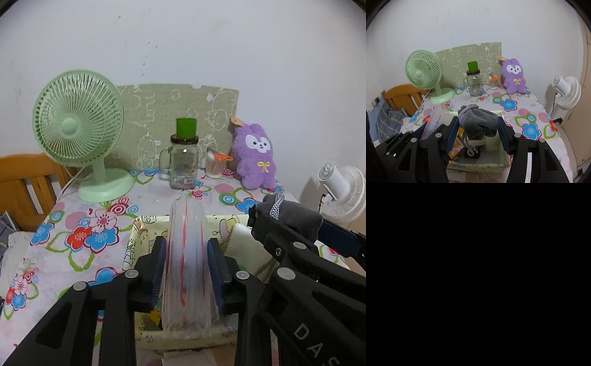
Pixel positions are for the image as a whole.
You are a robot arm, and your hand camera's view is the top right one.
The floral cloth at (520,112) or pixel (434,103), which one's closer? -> floral cloth at (520,112)
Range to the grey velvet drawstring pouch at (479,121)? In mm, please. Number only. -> 95
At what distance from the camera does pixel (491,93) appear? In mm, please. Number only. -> 490
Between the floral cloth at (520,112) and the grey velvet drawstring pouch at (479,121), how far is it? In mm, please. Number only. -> 305
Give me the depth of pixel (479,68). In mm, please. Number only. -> 547
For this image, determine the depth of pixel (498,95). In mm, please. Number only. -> 469
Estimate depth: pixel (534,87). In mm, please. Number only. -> 599
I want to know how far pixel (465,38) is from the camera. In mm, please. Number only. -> 439
